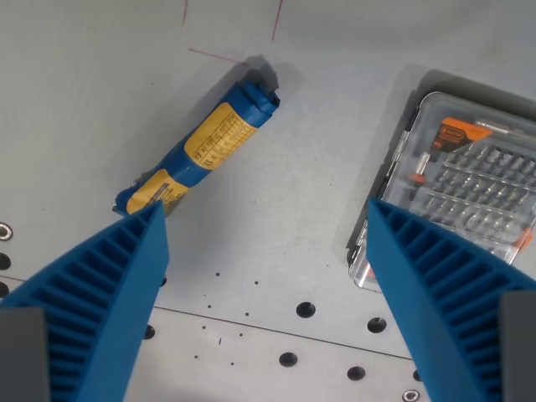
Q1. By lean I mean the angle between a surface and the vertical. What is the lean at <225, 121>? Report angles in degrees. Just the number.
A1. 53

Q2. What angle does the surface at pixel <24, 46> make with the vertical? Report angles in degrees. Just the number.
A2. 90

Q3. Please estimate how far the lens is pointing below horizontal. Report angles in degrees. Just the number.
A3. 64

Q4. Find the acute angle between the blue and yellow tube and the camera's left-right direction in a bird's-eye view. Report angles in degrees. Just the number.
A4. 43

